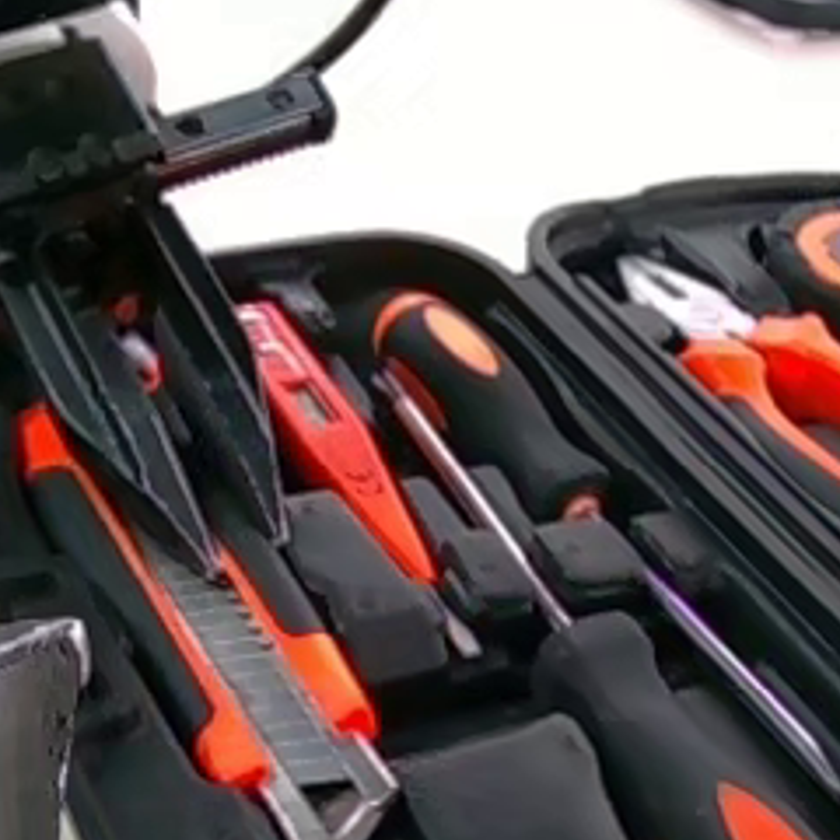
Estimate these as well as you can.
The black-and-orange-handled screwdriver at (488,407) measures 2 cm across.
